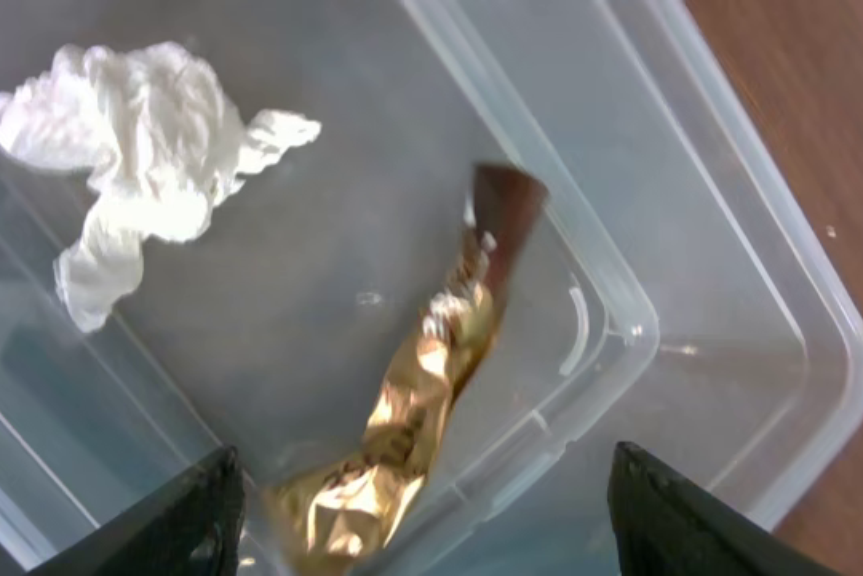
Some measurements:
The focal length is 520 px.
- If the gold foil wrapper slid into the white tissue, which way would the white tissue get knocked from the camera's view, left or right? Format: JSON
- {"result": "left"}
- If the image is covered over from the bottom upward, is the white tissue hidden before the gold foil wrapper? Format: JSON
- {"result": "no"}
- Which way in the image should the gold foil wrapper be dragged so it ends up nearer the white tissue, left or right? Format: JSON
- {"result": "left"}
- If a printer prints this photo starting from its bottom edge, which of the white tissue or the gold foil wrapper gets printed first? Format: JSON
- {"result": "the gold foil wrapper"}
